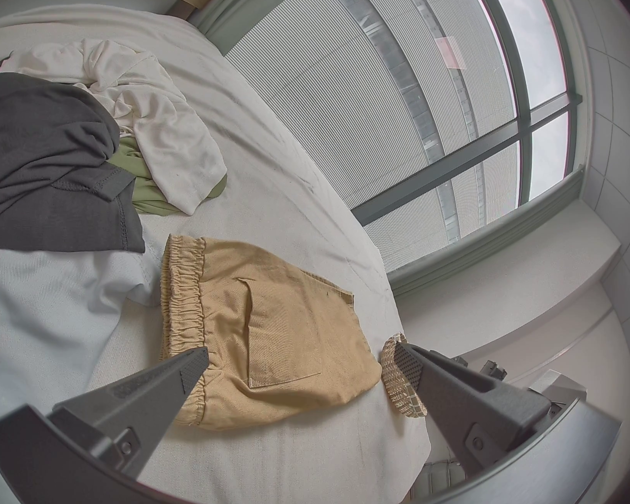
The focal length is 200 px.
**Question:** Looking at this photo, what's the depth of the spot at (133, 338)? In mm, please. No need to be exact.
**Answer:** 116

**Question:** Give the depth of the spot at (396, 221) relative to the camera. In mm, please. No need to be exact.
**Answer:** 1507

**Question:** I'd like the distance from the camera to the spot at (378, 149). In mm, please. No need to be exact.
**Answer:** 1192

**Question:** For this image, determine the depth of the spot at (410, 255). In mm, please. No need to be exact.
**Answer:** 1773

